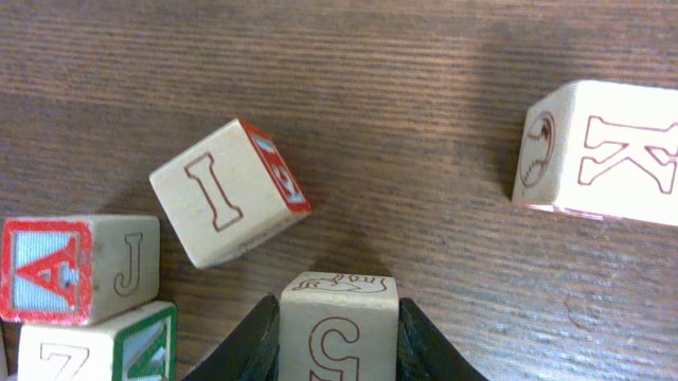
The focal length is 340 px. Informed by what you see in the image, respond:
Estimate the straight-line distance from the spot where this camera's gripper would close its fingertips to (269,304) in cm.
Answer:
1.9

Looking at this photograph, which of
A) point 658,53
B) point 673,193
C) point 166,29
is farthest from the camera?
point 166,29

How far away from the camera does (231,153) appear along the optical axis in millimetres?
91

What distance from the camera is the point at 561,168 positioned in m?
0.082

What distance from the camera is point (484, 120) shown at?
0.113 m

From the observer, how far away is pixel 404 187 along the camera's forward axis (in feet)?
0.380

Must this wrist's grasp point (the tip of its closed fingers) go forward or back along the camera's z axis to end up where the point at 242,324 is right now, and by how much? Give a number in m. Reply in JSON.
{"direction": "back", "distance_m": 0.020}

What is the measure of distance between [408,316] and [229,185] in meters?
0.055

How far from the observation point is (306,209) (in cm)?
11.0

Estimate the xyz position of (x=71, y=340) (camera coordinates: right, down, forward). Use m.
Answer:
(-0.074, 0.042, 0.095)

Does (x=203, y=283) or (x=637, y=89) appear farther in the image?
(x=203, y=283)

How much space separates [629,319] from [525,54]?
8.9 centimetres

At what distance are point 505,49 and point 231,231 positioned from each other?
0.104m

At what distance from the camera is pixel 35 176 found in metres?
0.135

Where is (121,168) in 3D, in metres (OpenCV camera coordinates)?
(-0.082, -0.008, 0.130)

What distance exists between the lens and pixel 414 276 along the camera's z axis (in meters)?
0.114

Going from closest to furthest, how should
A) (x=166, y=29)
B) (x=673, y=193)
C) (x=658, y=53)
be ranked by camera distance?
(x=673, y=193), (x=658, y=53), (x=166, y=29)

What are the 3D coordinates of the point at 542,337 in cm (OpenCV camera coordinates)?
(6.6, 4.7, 10.8)

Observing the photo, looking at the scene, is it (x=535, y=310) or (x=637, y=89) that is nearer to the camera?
(x=637, y=89)

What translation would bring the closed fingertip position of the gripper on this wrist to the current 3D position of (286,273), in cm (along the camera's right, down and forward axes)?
(-1.7, -0.6, 2.5)

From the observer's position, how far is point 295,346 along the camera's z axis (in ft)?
0.270

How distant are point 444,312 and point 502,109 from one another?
70 millimetres

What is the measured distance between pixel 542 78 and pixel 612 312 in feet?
0.253

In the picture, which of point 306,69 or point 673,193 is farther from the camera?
point 306,69

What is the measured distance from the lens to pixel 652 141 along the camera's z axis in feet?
0.256

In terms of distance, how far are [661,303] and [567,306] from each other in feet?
0.088

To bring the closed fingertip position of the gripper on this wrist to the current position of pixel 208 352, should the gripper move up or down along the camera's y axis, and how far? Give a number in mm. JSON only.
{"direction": "down", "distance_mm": 24}
